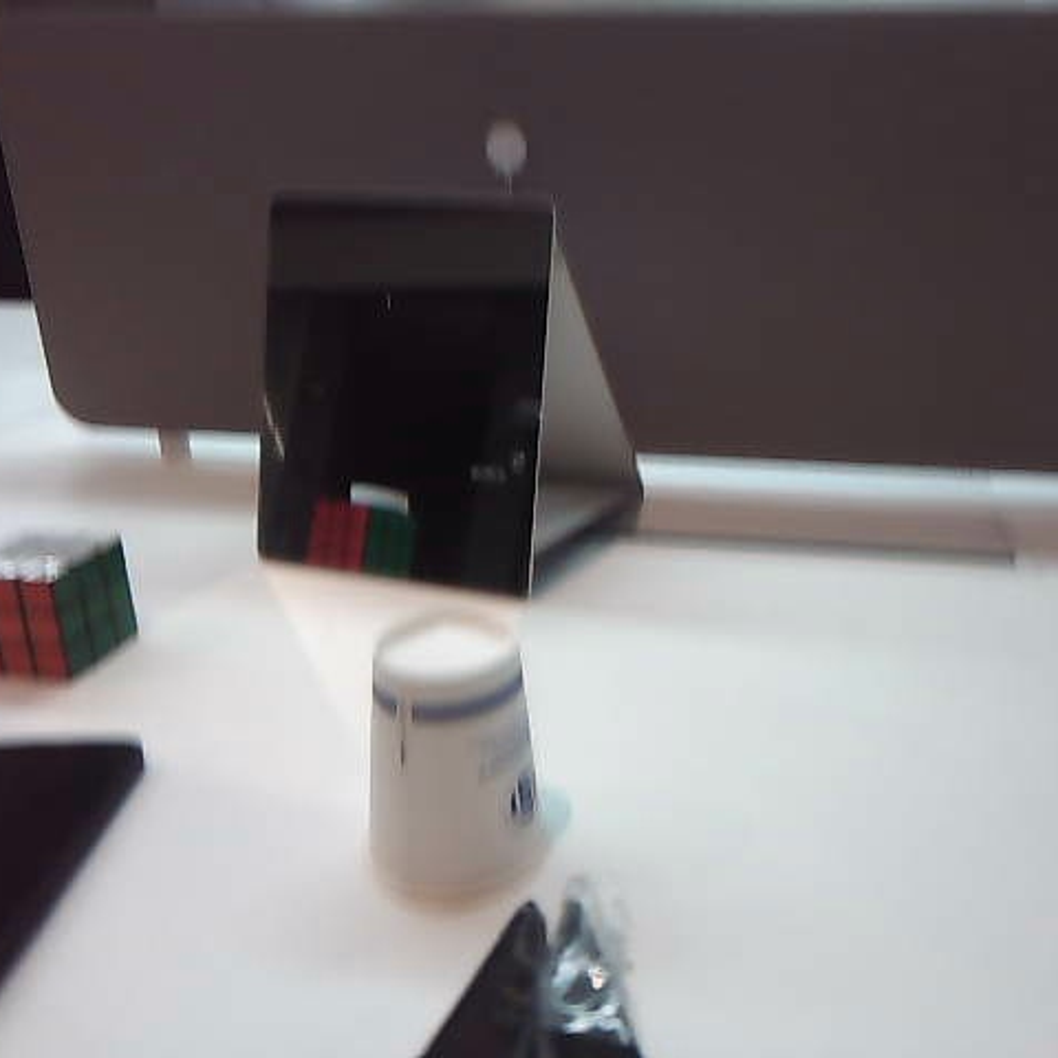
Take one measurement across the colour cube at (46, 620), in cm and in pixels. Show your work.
Actual size ≈ 8.0 cm
Edges: (31, 535), (57, 678)
Size in the image = √((57 - 31)² + (678 - 535)²) = 145 px
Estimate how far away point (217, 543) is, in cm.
69.2
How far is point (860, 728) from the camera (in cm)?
47.8
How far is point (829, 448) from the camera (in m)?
0.784
